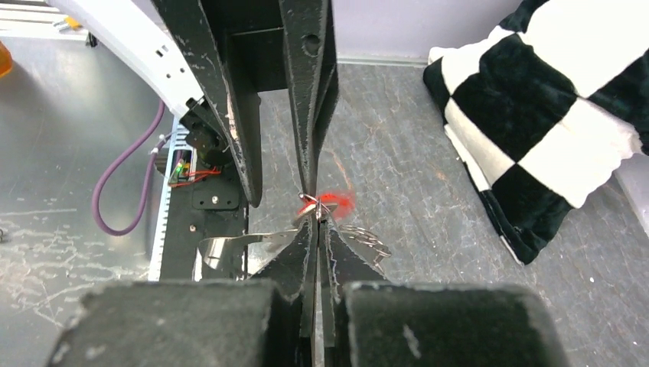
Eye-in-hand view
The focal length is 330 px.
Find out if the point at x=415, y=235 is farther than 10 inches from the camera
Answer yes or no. Yes.
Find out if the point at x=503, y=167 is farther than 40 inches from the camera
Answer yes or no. No.
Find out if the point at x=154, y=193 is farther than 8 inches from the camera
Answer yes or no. Yes.
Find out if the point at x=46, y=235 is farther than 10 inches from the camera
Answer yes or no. Yes.
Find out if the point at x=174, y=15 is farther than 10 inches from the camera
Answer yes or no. No.
